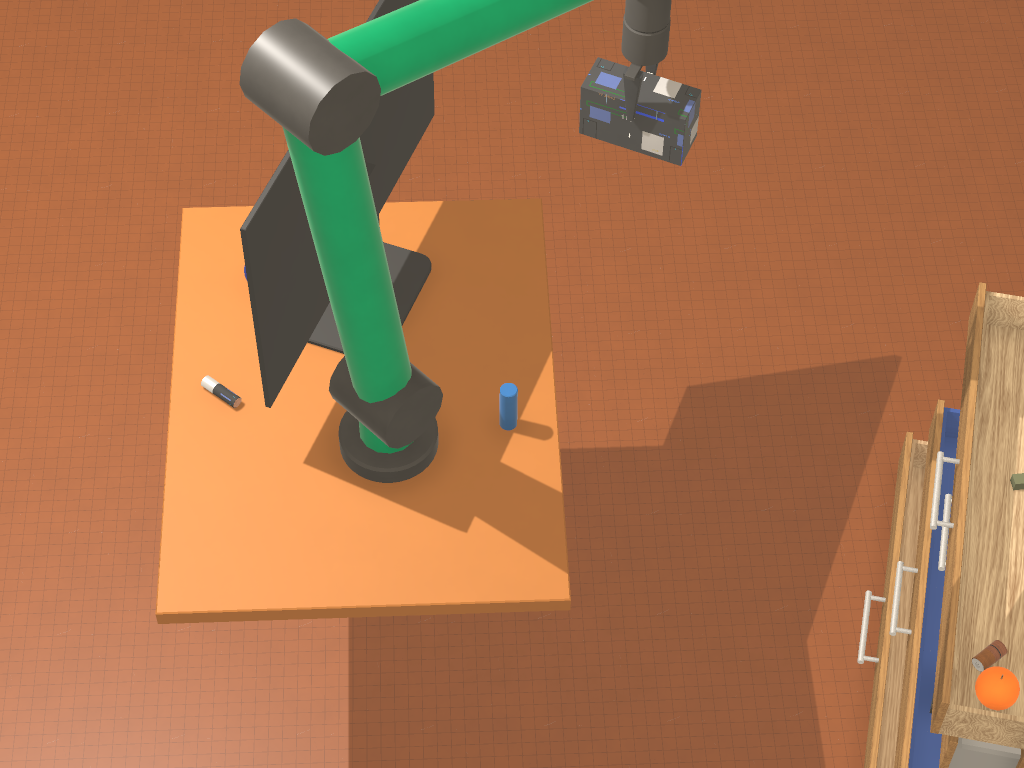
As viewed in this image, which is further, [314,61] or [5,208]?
[5,208]

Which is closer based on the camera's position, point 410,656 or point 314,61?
point 314,61

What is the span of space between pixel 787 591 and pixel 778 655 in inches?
5.25

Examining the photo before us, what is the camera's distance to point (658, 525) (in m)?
3.79

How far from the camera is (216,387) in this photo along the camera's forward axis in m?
3.04

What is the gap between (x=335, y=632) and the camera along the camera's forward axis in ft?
11.98

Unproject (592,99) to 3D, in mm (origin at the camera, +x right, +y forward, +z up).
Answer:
(114, 2928, 402)

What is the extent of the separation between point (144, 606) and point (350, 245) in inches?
53.29

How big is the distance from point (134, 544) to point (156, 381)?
0.37 metres

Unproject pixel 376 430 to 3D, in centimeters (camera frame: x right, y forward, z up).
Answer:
(-18.7, 286.2, -6.4)

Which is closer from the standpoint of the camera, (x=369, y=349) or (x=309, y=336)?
(x=369, y=349)

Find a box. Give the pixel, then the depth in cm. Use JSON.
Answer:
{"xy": [654, 114], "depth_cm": 289.8}

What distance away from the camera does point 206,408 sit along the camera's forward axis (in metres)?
3.04

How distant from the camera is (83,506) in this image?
12.483 feet

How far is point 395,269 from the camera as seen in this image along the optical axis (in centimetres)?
318.8

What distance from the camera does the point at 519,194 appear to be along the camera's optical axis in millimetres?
4278

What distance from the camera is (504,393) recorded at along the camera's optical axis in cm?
295.5

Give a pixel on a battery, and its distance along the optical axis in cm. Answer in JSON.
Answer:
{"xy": [221, 391], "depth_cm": 303.4}

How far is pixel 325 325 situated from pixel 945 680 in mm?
1052
